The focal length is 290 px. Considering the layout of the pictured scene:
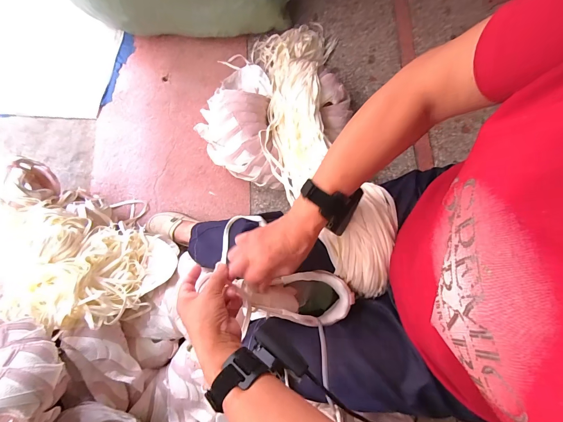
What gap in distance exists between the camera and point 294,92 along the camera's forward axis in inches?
32.53

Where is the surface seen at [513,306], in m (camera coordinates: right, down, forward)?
(0.133, 0.055, 0.168)

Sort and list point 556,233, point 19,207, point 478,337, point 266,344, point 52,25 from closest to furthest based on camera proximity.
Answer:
1. point 556,233
2. point 478,337
3. point 266,344
4. point 19,207
5. point 52,25

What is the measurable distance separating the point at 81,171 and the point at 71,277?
1.529 ft

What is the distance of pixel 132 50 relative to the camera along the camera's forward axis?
3.390ft

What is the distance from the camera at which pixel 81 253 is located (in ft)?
2.214

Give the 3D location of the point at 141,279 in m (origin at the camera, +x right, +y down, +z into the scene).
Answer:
(-0.337, 0.166, 0.705)

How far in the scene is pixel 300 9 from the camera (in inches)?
41.39

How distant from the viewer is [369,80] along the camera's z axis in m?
1.014

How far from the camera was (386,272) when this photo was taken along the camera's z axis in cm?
42.2

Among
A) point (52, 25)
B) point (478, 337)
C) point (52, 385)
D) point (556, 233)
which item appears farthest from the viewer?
point (52, 25)

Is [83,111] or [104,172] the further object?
[83,111]

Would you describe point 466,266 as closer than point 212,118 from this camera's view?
Yes

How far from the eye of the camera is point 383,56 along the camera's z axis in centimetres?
103.4

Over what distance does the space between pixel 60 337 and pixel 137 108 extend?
720mm

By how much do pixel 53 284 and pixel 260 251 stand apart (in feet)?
1.833

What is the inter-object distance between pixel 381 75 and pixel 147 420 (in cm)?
119.7

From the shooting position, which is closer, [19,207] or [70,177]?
[19,207]

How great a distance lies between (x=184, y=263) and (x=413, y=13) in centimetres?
118.1

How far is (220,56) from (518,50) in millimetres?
981

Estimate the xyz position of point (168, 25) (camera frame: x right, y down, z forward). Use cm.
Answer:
(-36.4, -59.8, 94.2)

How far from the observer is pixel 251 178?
2.778 ft

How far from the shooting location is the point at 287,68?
900mm
